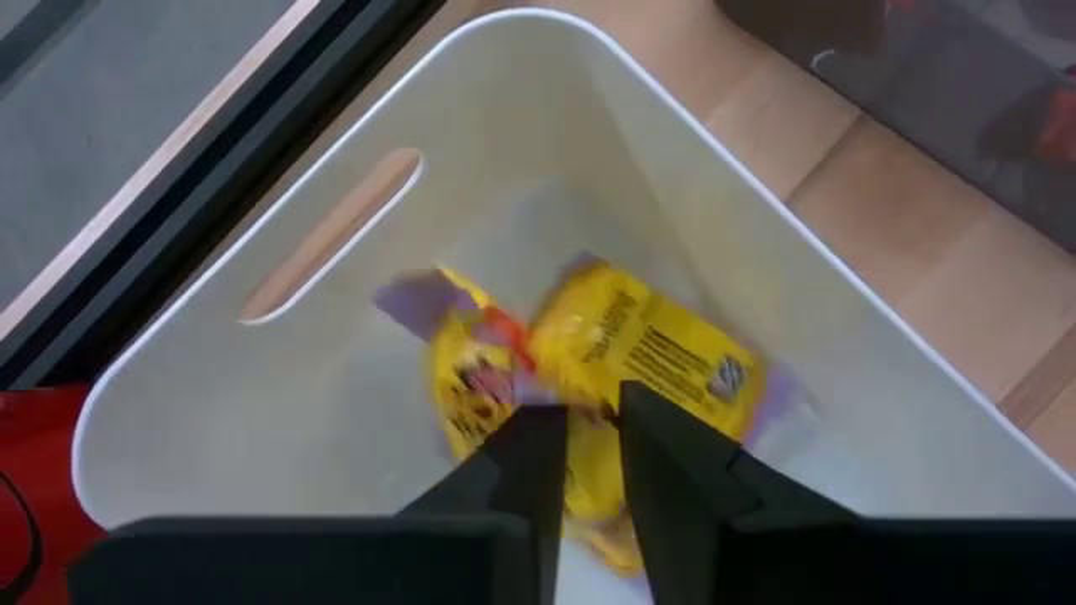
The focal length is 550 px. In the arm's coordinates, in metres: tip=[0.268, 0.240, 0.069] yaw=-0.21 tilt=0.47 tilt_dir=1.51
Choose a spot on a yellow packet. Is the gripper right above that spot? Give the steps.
Yellow packet: pixel (648, 362)
Going straight down, the gripper lands at: (591, 393)
Gap right in the picture ≈ 0.017 m
Gap up in the picture ≈ 0.009 m
Picture right, in the arm's axes = (cos(yaw), sin(yaw)) = (cos(-0.21), sin(-0.21)) = (0.978, -0.208)
Picture up, in the arm's axes = (-sin(yaw), cos(yaw)) = (0.208, 0.978)
Move = gap right * picture right + gap up * picture up = 0.017 * (0.978, -0.208) + 0.009 * (0.208, 0.978) = (0.018, 0.005) m
Target = tip + move = (0.268, 0.240) + (0.018, 0.005) = (0.286, 0.245) m
Distance to move = sqrt(0.018^2 + 0.005^2) = 0.019 m
Lined up (within 0.02 m)? 0.019 < 0.02, so yes
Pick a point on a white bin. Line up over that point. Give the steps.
White bin: pixel (506, 101)
Going straight down, the gripper lands at: (591, 393)
Gap right in the picture ≈ -0.019 m
Gap up in the picture ≈ 0.069 m
Picture right, in the arm's axes = (cos(yaw), sin(yaw)) = (cos(-0.21), sin(-0.21)) = (0.978, -0.208)
Picture up, in the arm's axes = (-sin(yaw), cos(yaw)) = (0.208, 0.978)
Move = gap right * picture right + gap up * picture up = -0.019 * (0.978, -0.208) + 0.069 * (0.208, 0.978) = (-0.004, 0.071) m
Target = tip + move = (0.268, 0.240) + (-0.004, 0.071) = (0.264, 0.311) m
Distance to move = sqrt((-0.004)^2 + 0.071^2) = 0.071 m
Lined up to begin with (within 0.02 m)? 0.071 >= 0.02, so no
